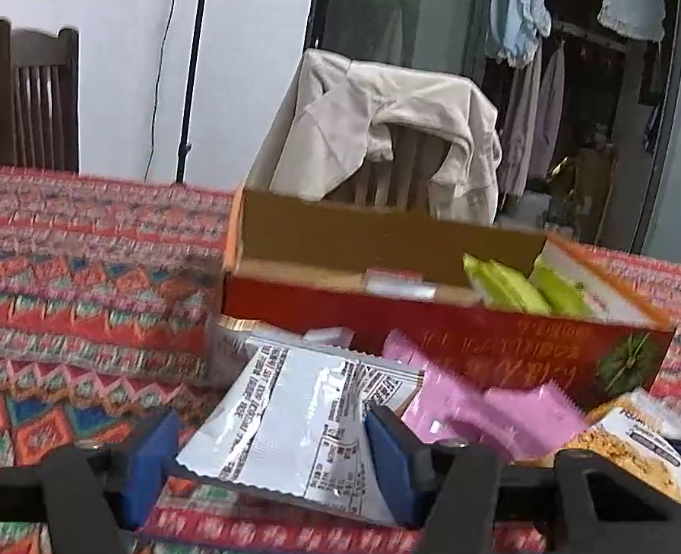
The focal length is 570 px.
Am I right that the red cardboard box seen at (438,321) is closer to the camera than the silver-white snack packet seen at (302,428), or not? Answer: no
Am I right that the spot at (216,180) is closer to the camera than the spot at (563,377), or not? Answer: no
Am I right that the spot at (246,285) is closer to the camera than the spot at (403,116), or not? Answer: yes
